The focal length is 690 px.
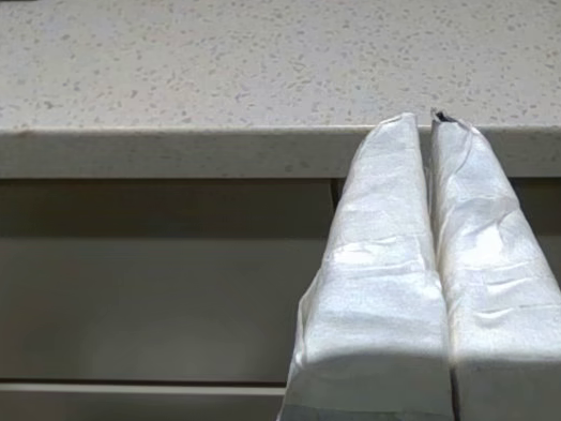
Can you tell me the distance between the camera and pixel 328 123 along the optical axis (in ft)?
0.916

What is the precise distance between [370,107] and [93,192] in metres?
0.132

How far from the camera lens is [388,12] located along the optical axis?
12.08 inches

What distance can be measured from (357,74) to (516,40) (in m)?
0.071

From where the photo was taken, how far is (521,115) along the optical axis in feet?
0.871

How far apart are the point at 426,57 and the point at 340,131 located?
5.4 cm

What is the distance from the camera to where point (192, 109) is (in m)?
0.297

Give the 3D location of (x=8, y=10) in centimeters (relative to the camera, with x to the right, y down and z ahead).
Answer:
(-13.1, -9.7, 34.3)

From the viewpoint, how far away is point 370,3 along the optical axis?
1.020ft

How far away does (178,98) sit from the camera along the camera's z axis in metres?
0.302

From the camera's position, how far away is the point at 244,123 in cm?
28.6

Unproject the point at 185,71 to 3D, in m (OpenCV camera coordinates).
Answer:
(-0.041, -0.062, 0.310)

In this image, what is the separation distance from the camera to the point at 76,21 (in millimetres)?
338

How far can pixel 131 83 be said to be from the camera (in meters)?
0.311

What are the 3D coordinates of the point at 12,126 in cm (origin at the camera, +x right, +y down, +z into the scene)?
(-11.4, -3.6, 30.7)
